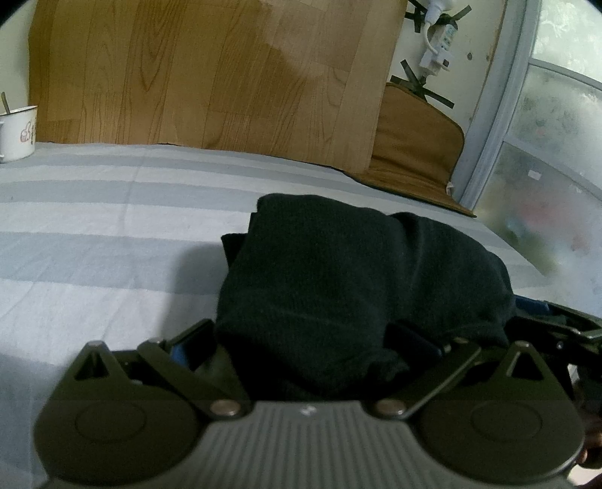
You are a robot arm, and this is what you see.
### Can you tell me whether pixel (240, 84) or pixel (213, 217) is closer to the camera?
Pixel (213, 217).

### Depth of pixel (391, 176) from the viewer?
25.8 in.

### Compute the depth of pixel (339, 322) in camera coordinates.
5.0 in.

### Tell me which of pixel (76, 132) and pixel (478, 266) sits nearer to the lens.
Pixel (478, 266).

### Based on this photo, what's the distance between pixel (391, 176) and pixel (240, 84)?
15.9 in.

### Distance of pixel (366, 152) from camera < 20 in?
No.

